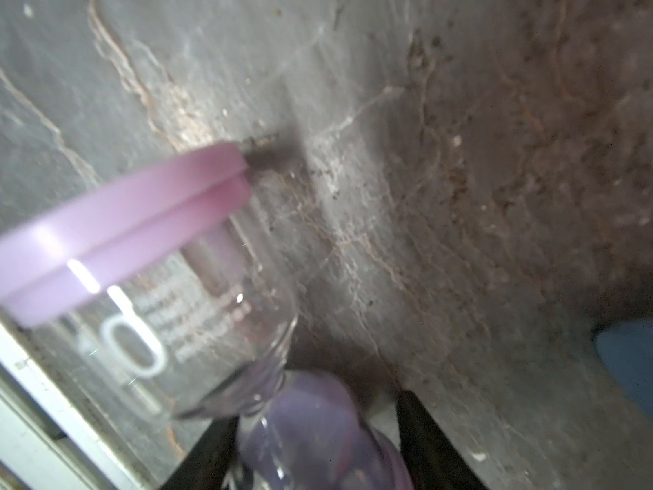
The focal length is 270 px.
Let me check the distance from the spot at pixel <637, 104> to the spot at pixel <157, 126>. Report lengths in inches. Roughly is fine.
5 inches
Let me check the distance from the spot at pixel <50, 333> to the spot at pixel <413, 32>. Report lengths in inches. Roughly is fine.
5 inches
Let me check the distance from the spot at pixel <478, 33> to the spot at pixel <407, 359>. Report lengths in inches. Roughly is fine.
3 inches
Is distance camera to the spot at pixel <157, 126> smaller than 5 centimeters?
No
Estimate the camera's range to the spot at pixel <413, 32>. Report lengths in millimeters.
Somewhere near 60 millimeters.
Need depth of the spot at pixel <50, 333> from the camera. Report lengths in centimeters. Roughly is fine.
Roughly 9 centimeters.
